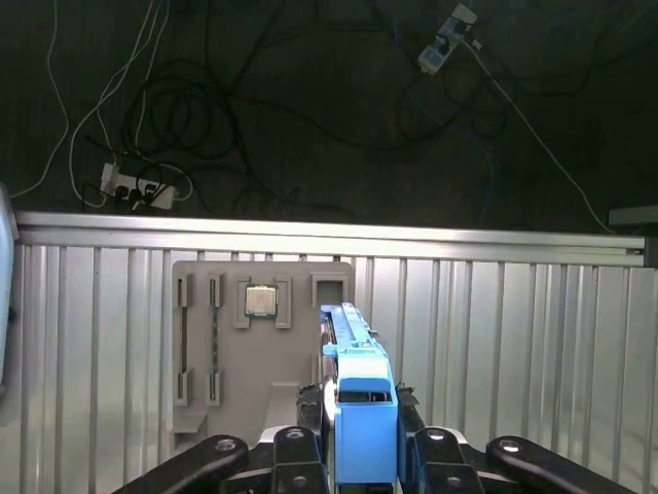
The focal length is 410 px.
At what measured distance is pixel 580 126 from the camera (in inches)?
52.59

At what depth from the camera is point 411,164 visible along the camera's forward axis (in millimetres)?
1317

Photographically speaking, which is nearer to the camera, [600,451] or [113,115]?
[600,451]

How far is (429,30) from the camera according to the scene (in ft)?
4.23

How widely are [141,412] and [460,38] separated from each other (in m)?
1.36

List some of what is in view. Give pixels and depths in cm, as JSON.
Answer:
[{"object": "ribbed metal table", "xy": [515, 340], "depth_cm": 49.2}, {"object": "grey fixture plate", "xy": [262, 351], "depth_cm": 47.2}, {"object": "processor chip", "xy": [260, 302], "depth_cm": 45.9}, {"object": "disk", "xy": [363, 396], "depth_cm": 14.0}]

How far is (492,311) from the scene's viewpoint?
490 mm

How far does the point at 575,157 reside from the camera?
1339 mm

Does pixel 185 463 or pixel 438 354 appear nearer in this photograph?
pixel 185 463

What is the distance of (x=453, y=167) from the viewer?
4.343 ft

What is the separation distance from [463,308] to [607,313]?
0.597ft

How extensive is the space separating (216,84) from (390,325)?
3.598ft

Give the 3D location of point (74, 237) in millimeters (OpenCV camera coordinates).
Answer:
(-294, -17, 467)

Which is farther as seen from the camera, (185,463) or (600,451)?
(600,451)

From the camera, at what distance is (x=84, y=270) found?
46.7 centimetres

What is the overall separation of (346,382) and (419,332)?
366mm

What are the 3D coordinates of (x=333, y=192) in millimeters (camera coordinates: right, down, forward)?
(16, -189, 1310)

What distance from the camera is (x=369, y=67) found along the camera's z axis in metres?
1.29
